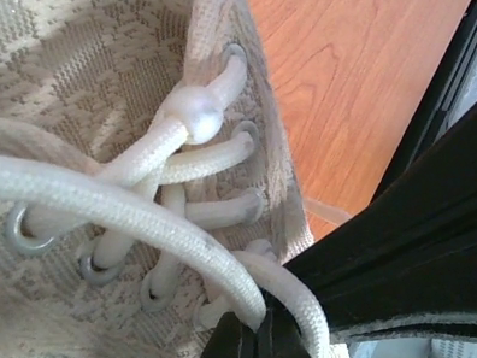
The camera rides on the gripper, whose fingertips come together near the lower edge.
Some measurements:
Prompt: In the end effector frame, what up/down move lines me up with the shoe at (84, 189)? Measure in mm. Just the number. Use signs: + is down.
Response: -44

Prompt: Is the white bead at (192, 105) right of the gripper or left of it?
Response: left

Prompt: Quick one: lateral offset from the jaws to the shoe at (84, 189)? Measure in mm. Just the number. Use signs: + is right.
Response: -22

